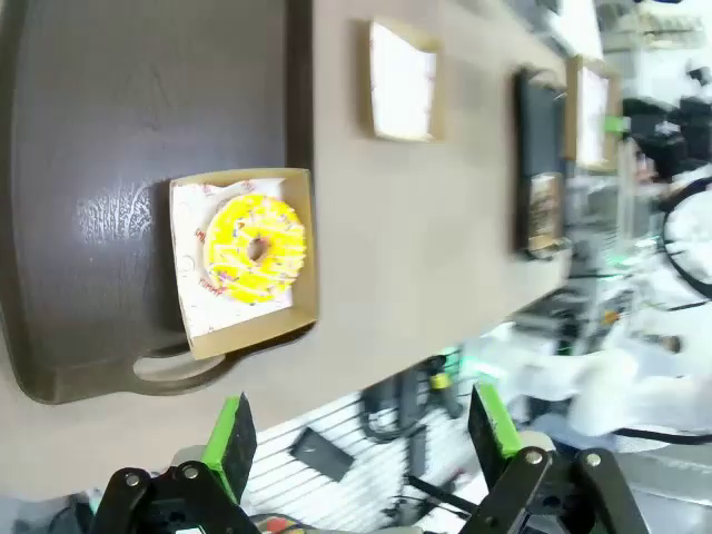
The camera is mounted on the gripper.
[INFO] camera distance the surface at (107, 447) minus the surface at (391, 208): -0.201 m
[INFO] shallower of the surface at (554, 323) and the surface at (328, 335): the surface at (328, 335)
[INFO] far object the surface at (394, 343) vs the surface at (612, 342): the surface at (612, 342)
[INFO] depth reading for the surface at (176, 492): 0.085 m
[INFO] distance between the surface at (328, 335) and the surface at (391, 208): 0.170 m
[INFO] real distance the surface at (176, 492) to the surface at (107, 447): 0.281 m
